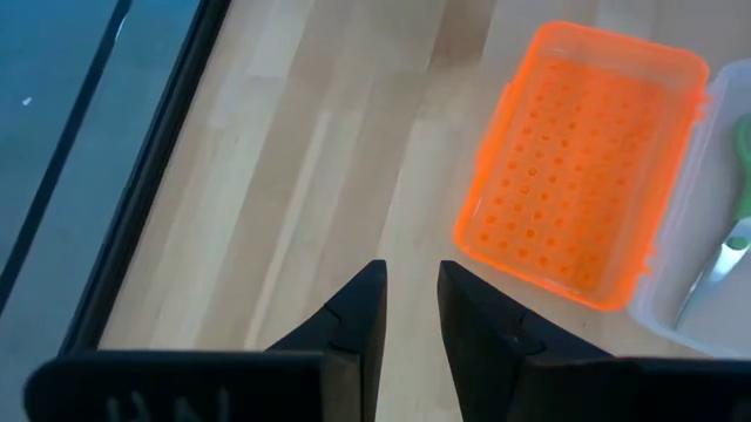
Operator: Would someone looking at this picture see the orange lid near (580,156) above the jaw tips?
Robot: yes
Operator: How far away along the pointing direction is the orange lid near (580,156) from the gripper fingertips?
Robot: 22.0 cm
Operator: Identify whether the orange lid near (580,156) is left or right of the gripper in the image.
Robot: right
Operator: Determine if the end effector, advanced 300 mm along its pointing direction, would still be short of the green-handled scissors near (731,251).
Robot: no
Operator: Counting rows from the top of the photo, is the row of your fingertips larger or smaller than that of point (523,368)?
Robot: smaller
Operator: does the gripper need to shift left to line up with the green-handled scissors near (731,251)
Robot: no
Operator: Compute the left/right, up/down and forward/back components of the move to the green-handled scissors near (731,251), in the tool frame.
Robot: right 25.7 cm; down 6.8 cm; forward 16.4 cm
